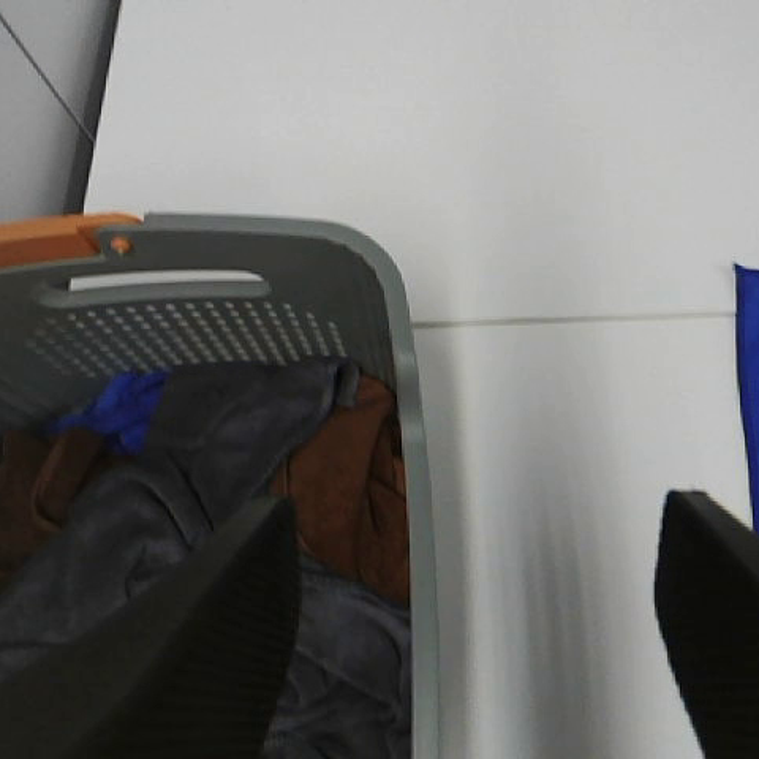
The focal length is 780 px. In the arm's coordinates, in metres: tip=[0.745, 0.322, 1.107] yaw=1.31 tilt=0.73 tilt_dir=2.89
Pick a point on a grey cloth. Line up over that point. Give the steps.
Grey cloth: pixel (343, 707)
Where the gripper would land: (463, 623)
Error right in the picture ~ -0.065 m
Error up in the picture ~ -0.044 m
Picture right, in the arm's axes = (cos(yaw), sin(yaw)) = (cos(1.31), sin(1.31)) = (0.258, 0.966)
Picture up, in the arm's axes = (-sin(yaw), cos(yaw)) = (-0.966, 0.258)
Move = error right * picture right + error up * picture up = -0.065 * (0.258, 0.966) + (-0.044) * (-0.966, 0.258) = (0.026, -0.074) m
Goal = tip + move = (0.745, 0.322) + (0.026, -0.074) = (0.771, 0.248) m
Length of the move = sqrt(0.026**2 + (-0.074)**2) = 0.078 m
Lined up before the move (within 0.02 m)? 0.078 >= 0.02, so no
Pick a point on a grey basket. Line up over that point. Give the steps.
Grey basket: pixel (280, 291)
Where the gripper would land: (463, 623)
Error right in the picture ~ -0.099 m
Error up in the picture ~ 0.159 m
Picture right, in the arm's axes = (cos(yaw), sin(yaw)) = (cos(1.31), sin(1.31)) = (0.258, 0.966)
Picture up, in the arm's axes = (-sin(yaw), cos(yaw)) = (-0.966, 0.258)
Move = error right * picture right + error up * picture up = -0.099 * (0.258, 0.966) + 0.159 * (-0.966, 0.258) = (-0.179, -0.055) m
Goal = tip + move = (0.745, 0.322) + (-0.179, -0.055) = (0.566, 0.267) m
Length of the move = sqrt((-0.179)**2 + (-0.055)**2) = 0.187 m
Lined up before the move (within 0.02 m)? 0.187 >= 0.02, so no
